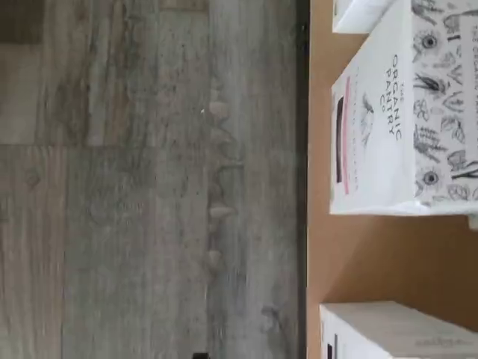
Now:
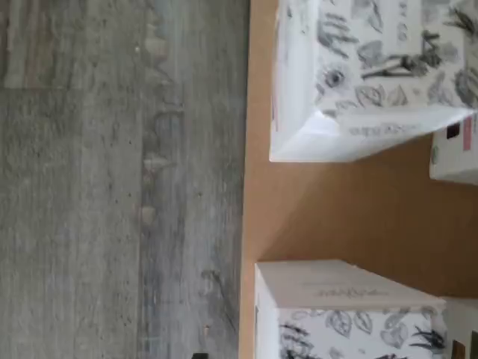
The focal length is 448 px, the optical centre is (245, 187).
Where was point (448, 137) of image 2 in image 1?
out of view
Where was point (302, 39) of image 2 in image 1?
[391, 137]
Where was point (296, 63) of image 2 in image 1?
[381, 153]
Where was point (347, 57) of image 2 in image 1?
[439, 162]
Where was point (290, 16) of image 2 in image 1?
[369, 110]
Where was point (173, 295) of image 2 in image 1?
[237, 331]
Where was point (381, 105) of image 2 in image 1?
[467, 199]
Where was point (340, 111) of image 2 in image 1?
[435, 202]
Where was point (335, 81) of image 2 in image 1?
[431, 180]
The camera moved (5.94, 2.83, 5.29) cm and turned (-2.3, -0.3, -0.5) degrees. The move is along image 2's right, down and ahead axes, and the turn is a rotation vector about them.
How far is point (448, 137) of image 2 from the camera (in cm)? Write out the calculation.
Same point in image 1: out of view, so can't triangulate
Depth ≈ 32.4 cm
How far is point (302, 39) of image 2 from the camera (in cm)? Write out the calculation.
Same point in image 1: (391, 137)
Lens distortion: small
Without the rotation = (391, 137) rotated by (2.3, 0.3, 0.5) degrees = (395, 120)
Parallax in x = 395 − 302 = 93 px
Pixels from centre = 395 − 245 = 150 px
Depth = (focal length × move right − pixels from centre × move ahead) / parallax = (448 × 5.94 − 150 × 5.29) / 93 = (2661.12 − 793.5) / 93 = 1867.62 / 93 = 20.1 cm
